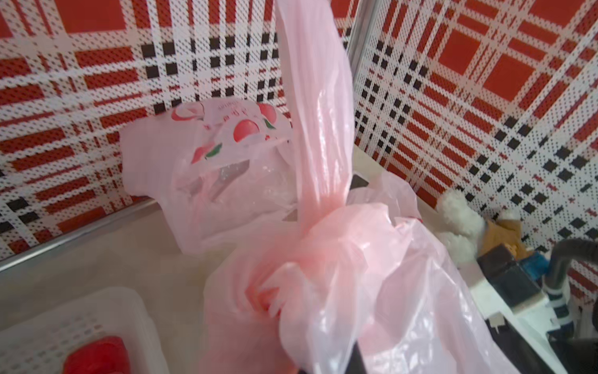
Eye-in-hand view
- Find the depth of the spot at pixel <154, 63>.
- 453 mm.
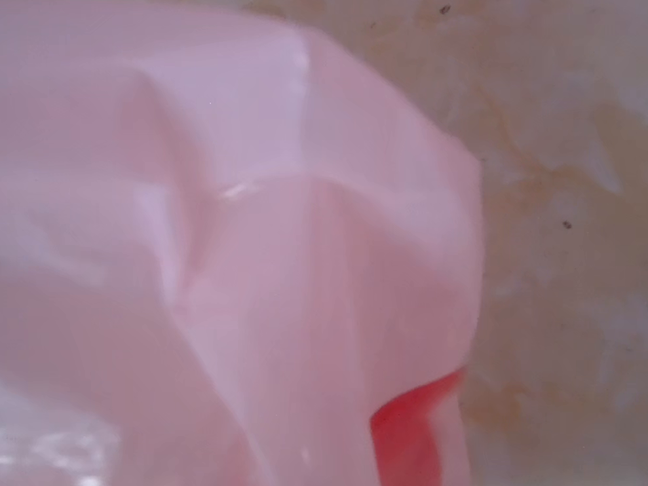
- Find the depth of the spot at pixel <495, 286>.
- 119 mm.
